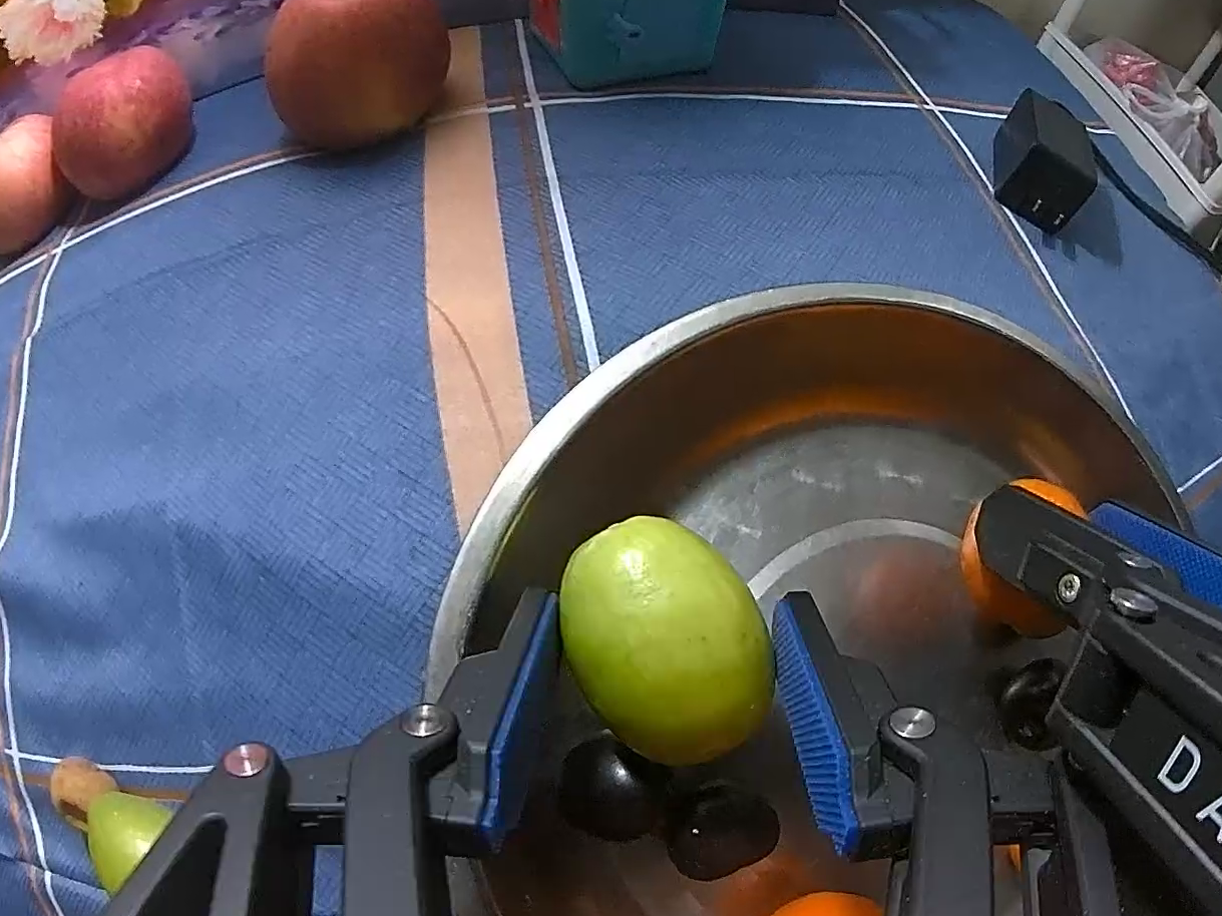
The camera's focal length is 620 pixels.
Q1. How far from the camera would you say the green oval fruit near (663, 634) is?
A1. 9.9 centimetres

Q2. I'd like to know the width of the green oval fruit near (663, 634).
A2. 3.6 centimetres

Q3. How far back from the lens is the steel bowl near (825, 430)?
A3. 17.3 centimetres

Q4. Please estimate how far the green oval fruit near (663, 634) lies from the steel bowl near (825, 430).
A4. 9.4 centimetres

